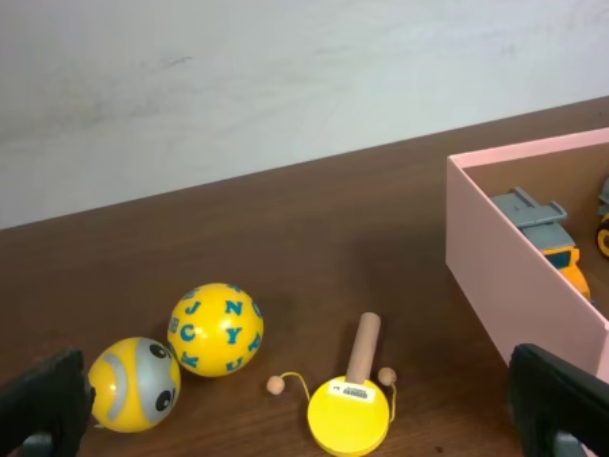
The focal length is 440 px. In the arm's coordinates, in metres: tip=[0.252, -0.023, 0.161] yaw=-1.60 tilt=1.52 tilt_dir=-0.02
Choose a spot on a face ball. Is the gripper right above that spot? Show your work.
Face ball: at (134, 375)
Going straight down, the gripper lands: below the picture
Gap right in the picture ≈ -0.119 m
Gap up in the picture ≈ 0.115 m
Picture right, in the arm's axes = (cos(yaw), sin(yaw)) = (cos(-1.60), sin(-1.60)) = (-0.029, -1.000)
Picture up, in the arm's axes = (-sin(yaw), cos(yaw)) = (1.000, -0.029)
Move = gap right * picture right + gap up * picture up = -0.119 * (-0.029, -1.000) + 0.115 * (1.000, -0.029) = (0.118, 0.116) m
Goal = tip + move = (0.252, -0.023) + (0.118, 0.116) = (0.370, 0.093) m
Length of the move = sqrt(0.118^2 + 0.116^2) = 0.165 m
Lined up (within 0.02 m)? 0.165 >= 0.02, so no
